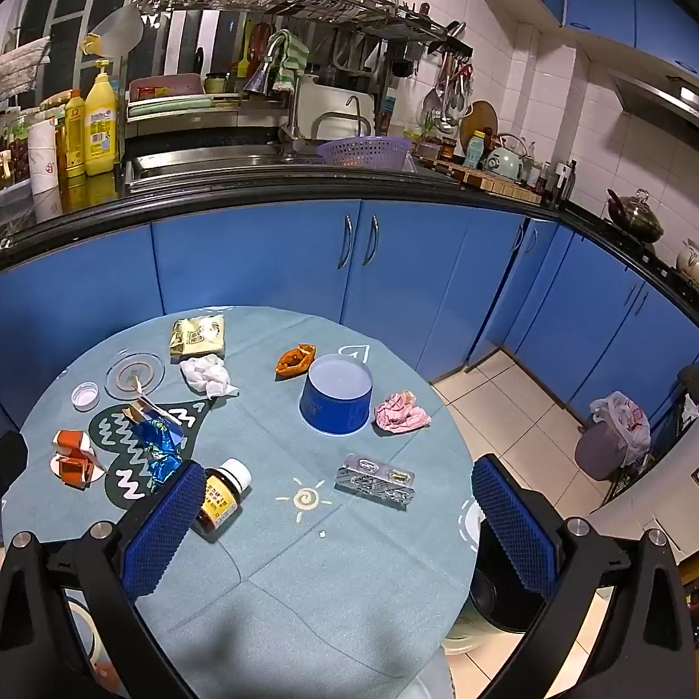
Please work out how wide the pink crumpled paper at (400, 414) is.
roughly 4.7 cm
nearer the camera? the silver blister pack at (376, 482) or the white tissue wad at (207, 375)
the silver blister pack
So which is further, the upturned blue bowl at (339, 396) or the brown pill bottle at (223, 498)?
the upturned blue bowl
